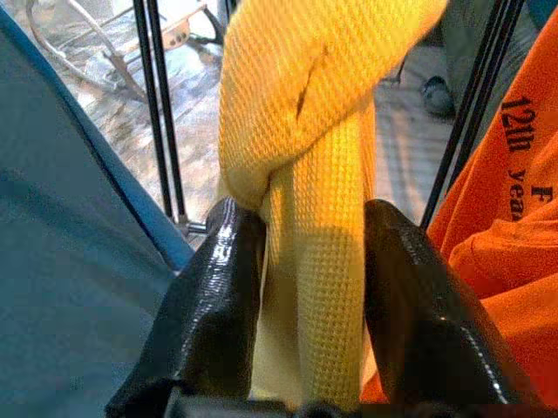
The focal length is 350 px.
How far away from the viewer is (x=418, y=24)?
62 millimetres

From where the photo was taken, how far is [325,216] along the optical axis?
0.066 m

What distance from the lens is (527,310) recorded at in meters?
0.206

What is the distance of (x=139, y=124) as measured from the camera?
1.119 meters

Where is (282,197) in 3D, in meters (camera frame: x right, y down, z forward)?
(0.000, -0.001, 0.071)

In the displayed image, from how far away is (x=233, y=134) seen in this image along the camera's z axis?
7.3 cm

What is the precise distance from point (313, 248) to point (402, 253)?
1.7cm

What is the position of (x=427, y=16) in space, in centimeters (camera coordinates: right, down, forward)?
(2.6, -3.3, 6.3)

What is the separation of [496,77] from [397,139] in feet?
1.559

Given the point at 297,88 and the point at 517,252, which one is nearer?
the point at 297,88

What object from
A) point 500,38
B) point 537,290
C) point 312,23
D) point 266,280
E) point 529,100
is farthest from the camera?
point 500,38

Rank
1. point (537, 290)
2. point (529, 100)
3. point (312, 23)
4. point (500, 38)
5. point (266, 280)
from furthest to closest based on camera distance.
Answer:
1. point (500, 38)
2. point (529, 100)
3. point (537, 290)
4. point (266, 280)
5. point (312, 23)

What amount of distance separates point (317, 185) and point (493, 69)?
0.644 m

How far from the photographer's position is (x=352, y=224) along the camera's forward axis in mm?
66

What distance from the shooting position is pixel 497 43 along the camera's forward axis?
0.554m

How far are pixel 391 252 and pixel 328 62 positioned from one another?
0.037m

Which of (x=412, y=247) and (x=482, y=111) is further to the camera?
(x=482, y=111)

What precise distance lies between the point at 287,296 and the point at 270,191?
0.024 meters

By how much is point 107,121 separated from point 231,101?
47.89 inches

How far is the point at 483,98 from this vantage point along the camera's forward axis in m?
0.595

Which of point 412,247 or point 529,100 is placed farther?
point 529,100

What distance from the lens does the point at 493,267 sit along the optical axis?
260mm

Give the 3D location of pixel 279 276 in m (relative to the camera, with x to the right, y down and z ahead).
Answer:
(0.000, 0.016, 0.077)
